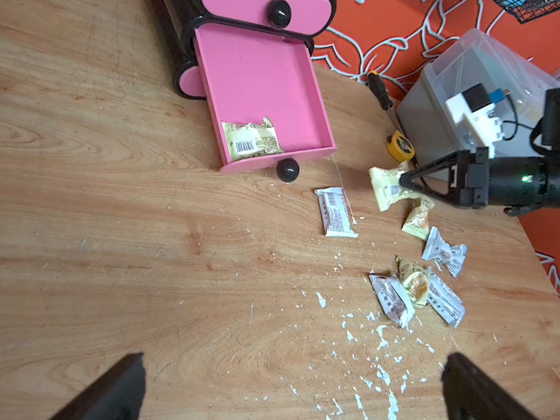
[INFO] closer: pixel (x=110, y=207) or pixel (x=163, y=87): Pixel (x=110, y=207).
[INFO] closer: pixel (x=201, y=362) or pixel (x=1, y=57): Pixel (x=201, y=362).
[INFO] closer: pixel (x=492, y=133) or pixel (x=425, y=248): Pixel (x=492, y=133).
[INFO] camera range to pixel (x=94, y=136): 0.336 metres.
